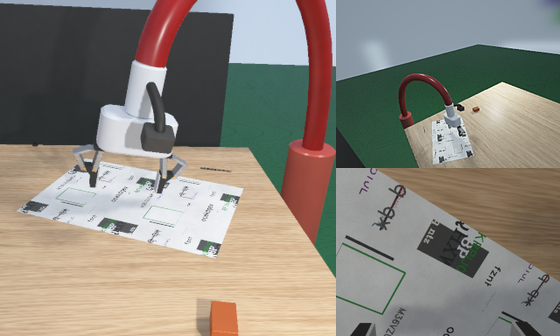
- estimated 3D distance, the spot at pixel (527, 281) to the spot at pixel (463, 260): 64 millimetres
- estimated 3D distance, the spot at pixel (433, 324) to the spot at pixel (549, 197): 138 millimetres
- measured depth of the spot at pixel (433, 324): 152 millimetres
